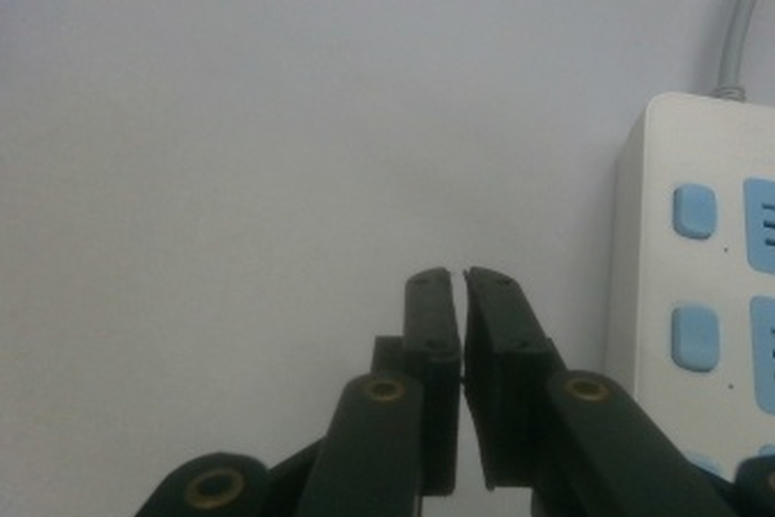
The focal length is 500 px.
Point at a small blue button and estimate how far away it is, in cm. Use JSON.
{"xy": [695, 214], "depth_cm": 15.3}
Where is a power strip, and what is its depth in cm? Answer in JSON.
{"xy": [750, 350], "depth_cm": 13.7}
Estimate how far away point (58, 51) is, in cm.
22.2
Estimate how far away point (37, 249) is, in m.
0.183
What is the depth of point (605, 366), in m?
0.162
